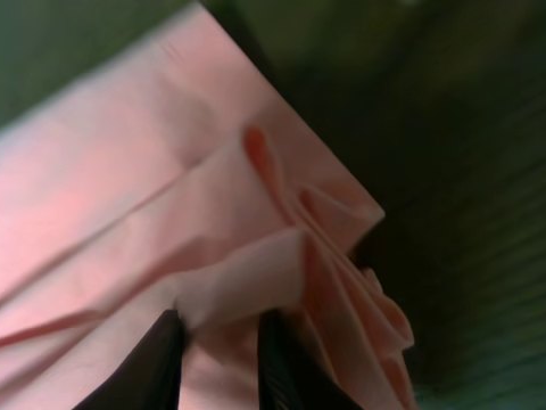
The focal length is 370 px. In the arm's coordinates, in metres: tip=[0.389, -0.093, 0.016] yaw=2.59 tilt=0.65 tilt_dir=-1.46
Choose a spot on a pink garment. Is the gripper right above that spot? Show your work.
Pink garment: at (160, 195)
Spot straight below the gripper: (247, 321)
Gap right in the image ~ -0.034 m
Gap up in the image ~ 0.040 m
Image right, in the arm's axes = (cos(yaw), sin(yaw)) = (cos(2.59), sin(2.59)) = (-0.852, 0.524)
Image up, in the arm's axes = (-sin(yaw), cos(yaw)) = (-0.524, -0.852)
Move = gap right * image right + gap up * image up = -0.034 * (-0.852, 0.524) + 0.040 * (-0.524, -0.852) = (0.008, -0.052) m
New position = tip + move = (0.389, -0.093) + (0.008, -0.052) = (0.397, -0.145) m
Distance to move = sqrt(0.008**2 + (-0.052)**2) = 0.053 m
Lined up (within 0.02 m)? 0.053 >= 0.02, so no
